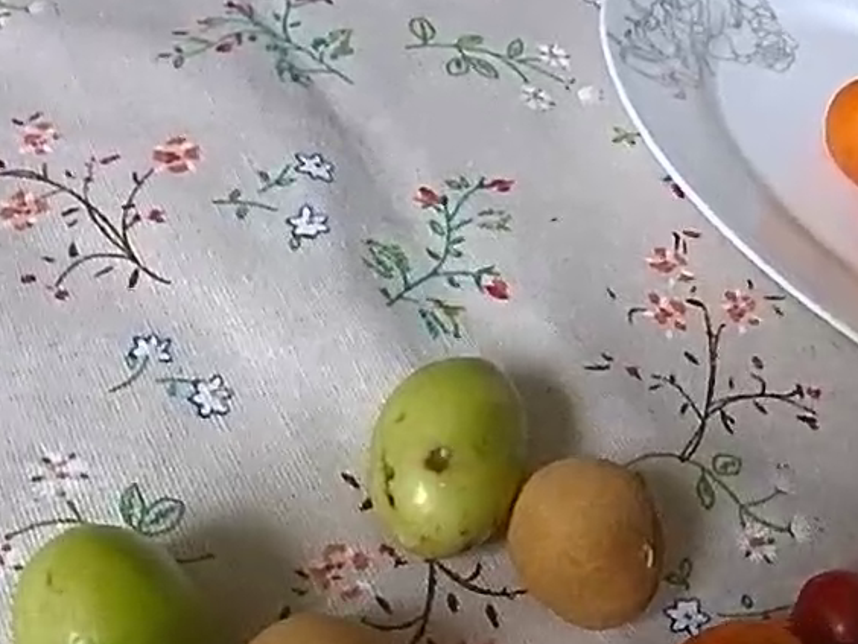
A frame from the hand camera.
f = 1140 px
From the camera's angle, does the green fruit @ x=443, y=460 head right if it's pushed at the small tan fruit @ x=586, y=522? Yes.
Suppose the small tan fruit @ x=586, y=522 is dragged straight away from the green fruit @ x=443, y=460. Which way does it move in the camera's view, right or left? Right.
